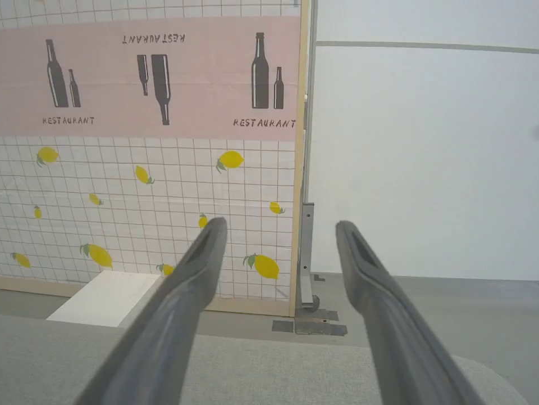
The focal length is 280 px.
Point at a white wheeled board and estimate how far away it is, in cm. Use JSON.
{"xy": [470, 163], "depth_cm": 92.3}
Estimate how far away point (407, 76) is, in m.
0.86
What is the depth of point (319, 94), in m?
0.90
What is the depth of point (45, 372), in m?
0.37
